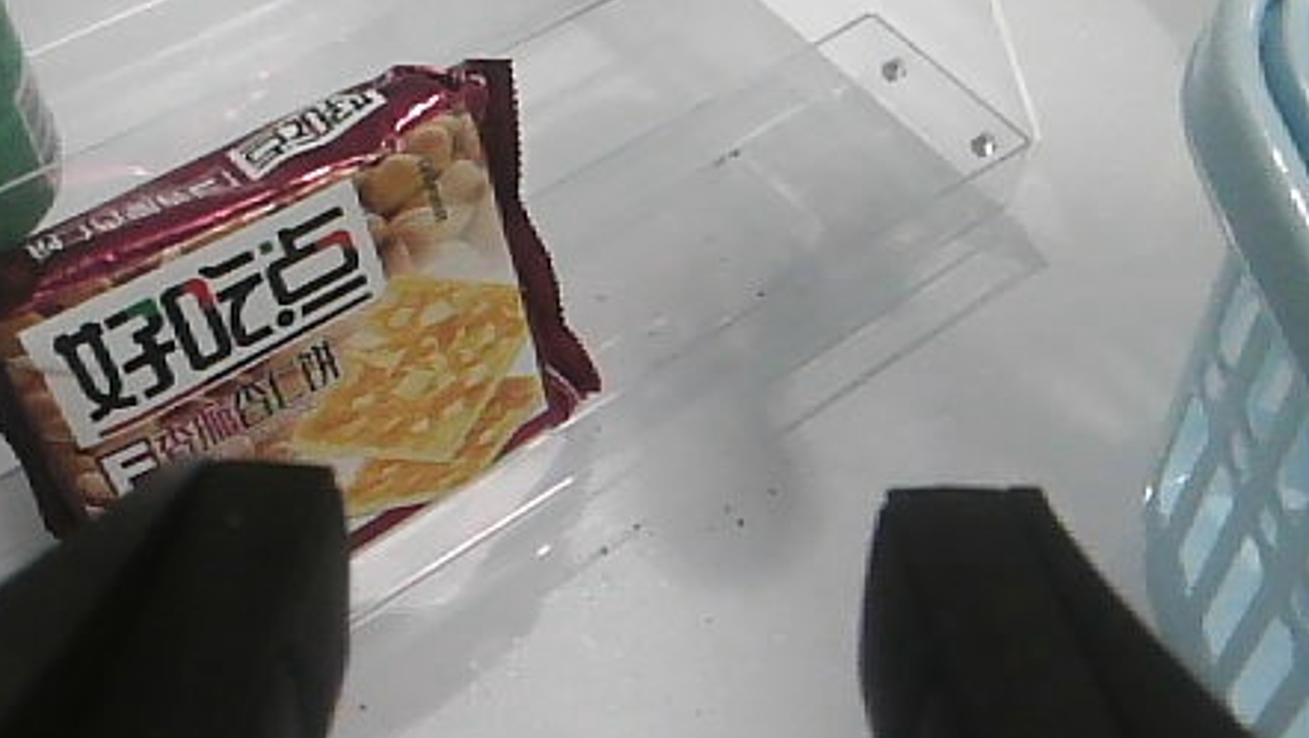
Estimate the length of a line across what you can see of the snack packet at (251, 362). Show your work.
Physical span ≈ 13.3 cm
Opposite edges: (24, 470), (530, 231)
Span in the image = √((530 − 24)² + (470 − 231)²) = 560 px
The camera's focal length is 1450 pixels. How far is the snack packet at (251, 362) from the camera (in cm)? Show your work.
Depth = focal length × physical span / span in the image = 1450 × 13.3 / 560 = 34.4 cm
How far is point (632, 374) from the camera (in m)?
0.46
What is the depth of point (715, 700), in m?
0.39
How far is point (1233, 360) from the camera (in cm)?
33.2
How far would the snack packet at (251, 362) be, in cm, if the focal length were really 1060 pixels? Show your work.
Depth = focal length × physical span / span in the image = 1060 × 13.3 / 560 = 25.2 cm
